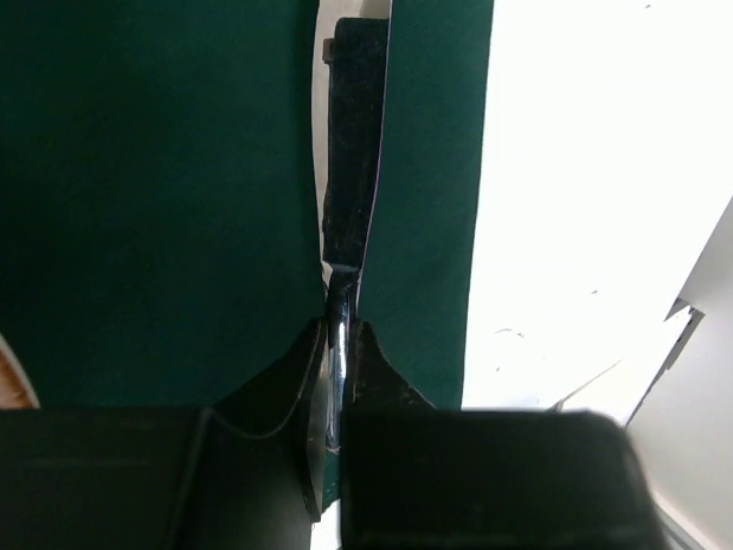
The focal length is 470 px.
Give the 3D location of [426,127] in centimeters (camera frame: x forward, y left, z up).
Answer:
(14.2, -1.8, 4.5)

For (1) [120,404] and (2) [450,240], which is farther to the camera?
(2) [450,240]

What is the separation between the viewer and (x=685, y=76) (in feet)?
0.724

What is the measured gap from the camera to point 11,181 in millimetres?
88

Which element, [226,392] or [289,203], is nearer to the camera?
[289,203]

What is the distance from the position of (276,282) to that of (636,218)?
237 mm

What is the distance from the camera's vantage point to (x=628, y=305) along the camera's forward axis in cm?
35.7

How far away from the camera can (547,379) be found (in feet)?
1.146

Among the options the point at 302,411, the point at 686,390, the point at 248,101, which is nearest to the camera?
the point at 302,411

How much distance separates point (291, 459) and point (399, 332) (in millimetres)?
126

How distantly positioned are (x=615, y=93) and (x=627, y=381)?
383mm

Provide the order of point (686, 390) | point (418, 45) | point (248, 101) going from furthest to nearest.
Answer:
point (686, 390) → point (418, 45) → point (248, 101)

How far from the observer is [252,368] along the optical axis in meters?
0.153

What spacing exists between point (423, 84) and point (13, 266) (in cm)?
11.1

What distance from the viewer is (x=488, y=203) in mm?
189

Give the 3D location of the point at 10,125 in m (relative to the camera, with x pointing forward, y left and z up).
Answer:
(0.083, 0.065, 0.027)

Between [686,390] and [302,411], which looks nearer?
[302,411]

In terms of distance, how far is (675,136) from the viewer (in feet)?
0.815

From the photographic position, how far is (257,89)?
0.339 feet

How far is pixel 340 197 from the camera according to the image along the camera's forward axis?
117mm

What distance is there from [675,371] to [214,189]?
0.589 meters

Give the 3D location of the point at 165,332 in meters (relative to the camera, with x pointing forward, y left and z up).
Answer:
(0.127, 0.055, -0.016)
